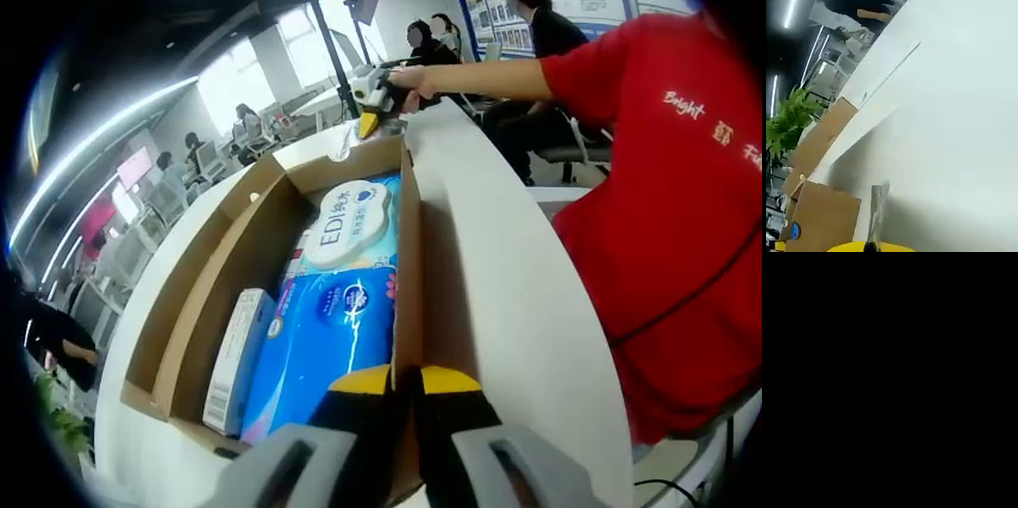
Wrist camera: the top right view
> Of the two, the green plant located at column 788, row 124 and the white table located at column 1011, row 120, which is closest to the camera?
white table
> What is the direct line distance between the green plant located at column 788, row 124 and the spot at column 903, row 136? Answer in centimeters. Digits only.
68.2
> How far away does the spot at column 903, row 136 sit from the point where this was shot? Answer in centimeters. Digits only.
28.0
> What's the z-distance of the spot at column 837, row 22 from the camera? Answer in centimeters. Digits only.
461.3
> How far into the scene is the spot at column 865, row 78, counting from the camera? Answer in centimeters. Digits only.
76.1
